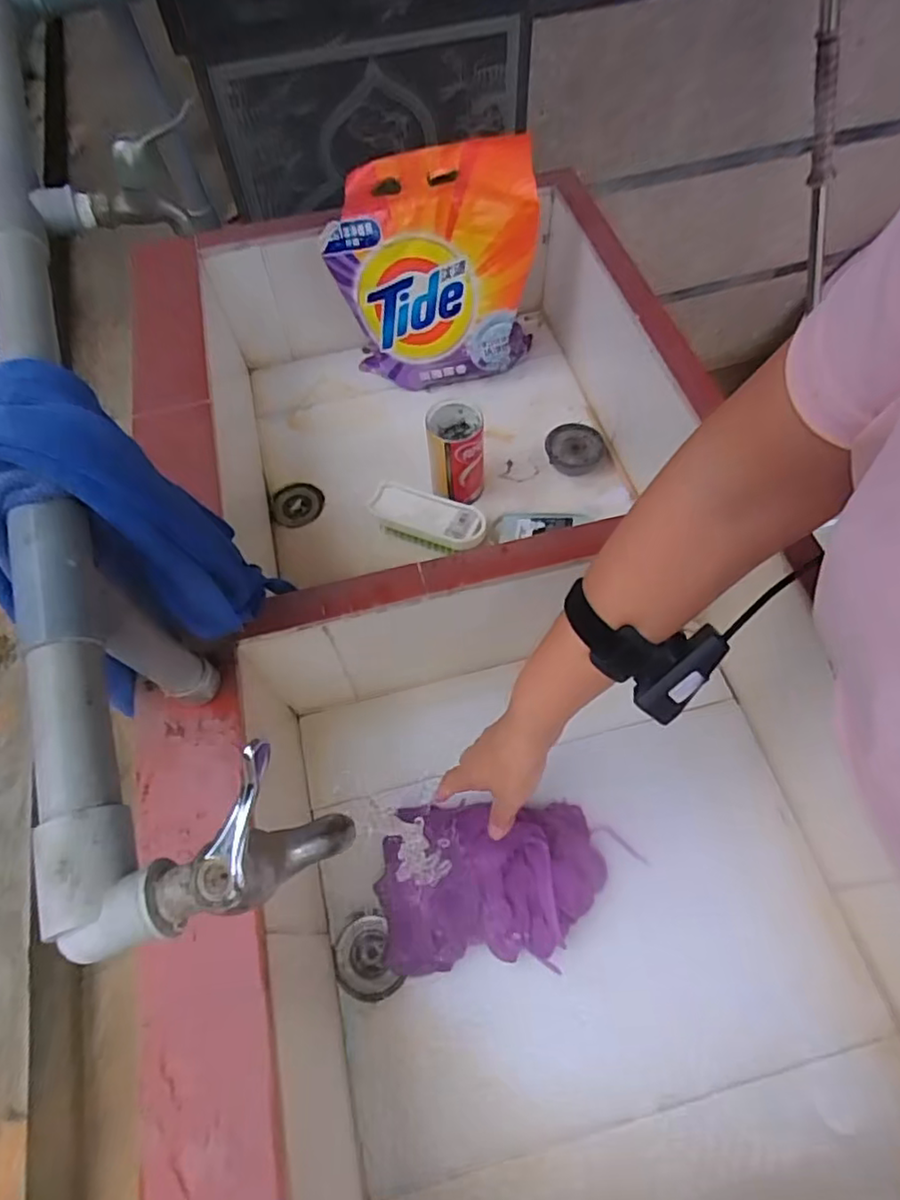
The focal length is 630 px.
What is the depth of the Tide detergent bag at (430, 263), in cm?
79.3
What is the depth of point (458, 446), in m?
0.727
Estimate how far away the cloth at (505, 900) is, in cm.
55.9
